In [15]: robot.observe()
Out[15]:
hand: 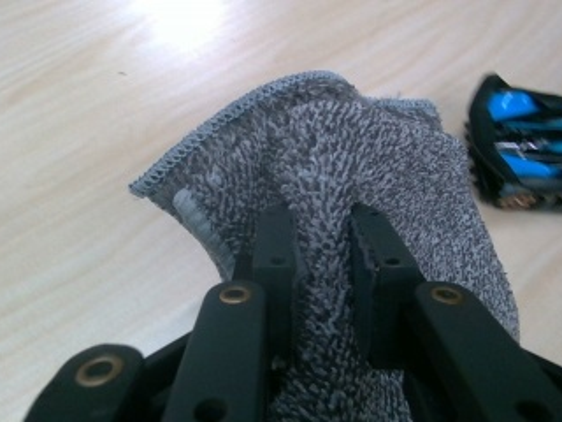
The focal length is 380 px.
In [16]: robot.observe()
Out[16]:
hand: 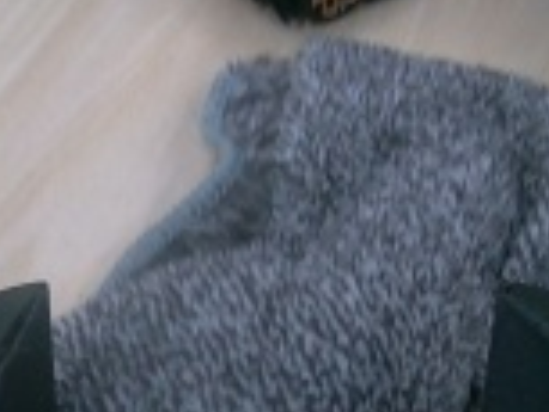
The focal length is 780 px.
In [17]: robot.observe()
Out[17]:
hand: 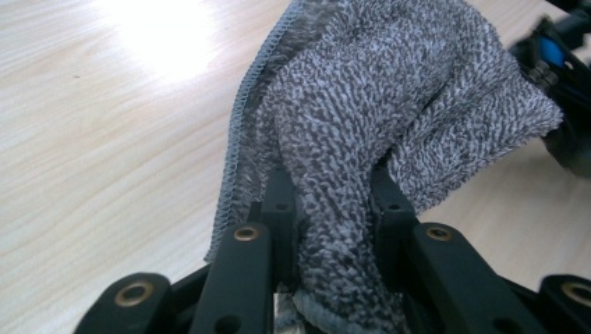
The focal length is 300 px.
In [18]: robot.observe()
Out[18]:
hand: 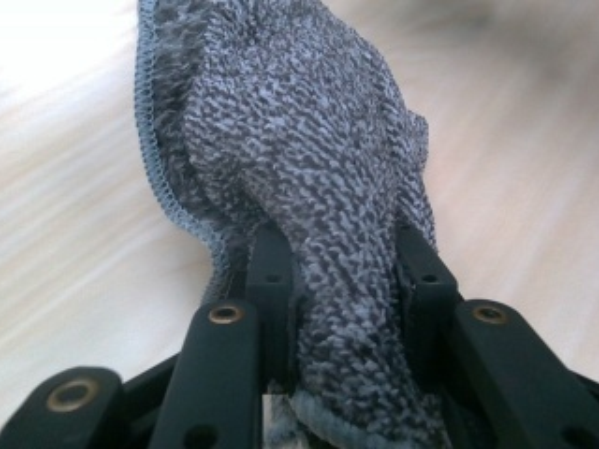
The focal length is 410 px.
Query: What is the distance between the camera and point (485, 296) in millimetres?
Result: 174mm
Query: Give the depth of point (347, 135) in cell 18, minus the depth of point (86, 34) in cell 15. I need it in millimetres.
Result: -163mm
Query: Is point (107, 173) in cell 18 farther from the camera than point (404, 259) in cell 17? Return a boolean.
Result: true
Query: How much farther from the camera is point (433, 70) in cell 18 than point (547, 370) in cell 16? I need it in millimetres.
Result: 144mm
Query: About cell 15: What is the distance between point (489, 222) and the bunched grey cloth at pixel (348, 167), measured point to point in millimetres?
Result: 141mm
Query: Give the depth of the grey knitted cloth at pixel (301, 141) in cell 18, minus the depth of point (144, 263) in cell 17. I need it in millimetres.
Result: -84mm
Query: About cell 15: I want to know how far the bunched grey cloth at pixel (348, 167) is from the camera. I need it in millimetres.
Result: 107mm
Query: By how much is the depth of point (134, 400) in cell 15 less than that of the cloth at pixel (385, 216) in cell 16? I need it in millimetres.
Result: 93mm
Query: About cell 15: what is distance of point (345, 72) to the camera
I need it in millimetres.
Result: 247mm
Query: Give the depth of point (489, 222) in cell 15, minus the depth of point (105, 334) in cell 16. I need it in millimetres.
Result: 95mm
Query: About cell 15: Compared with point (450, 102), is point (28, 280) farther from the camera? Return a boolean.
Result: false
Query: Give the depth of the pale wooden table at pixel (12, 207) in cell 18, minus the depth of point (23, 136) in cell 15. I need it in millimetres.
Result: -66mm
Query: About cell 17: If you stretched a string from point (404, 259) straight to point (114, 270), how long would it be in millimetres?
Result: 164mm
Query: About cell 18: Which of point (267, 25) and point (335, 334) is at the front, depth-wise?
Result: point (335, 334)
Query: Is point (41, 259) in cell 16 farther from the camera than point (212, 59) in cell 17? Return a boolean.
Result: false
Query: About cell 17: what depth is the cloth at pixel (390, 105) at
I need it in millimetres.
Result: 98mm
